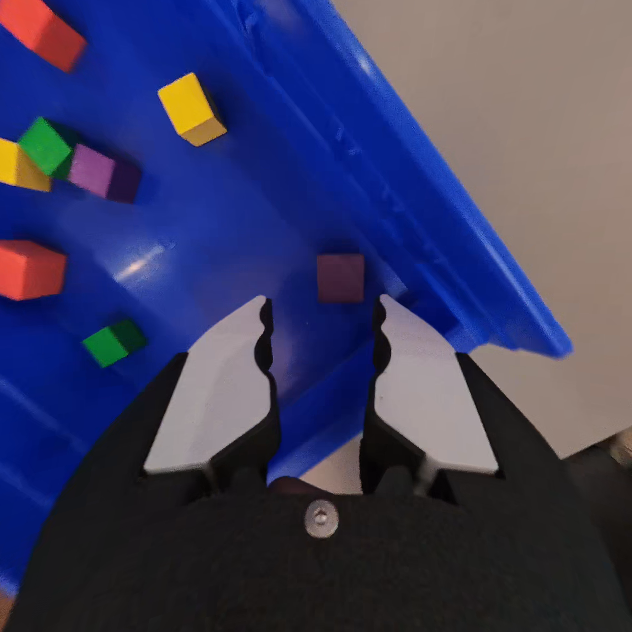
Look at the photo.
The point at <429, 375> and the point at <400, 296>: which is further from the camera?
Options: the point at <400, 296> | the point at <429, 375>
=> the point at <400, 296>
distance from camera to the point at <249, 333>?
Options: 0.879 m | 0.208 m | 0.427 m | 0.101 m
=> 0.101 m
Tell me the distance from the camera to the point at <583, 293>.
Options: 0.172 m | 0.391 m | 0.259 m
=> 0.172 m
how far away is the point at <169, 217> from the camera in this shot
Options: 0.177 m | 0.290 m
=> 0.177 m
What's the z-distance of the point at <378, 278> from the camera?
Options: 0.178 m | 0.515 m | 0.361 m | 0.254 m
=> 0.178 m
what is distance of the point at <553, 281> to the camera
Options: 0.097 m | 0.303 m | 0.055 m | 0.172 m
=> 0.172 m
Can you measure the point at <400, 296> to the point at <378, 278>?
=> 0.018 m
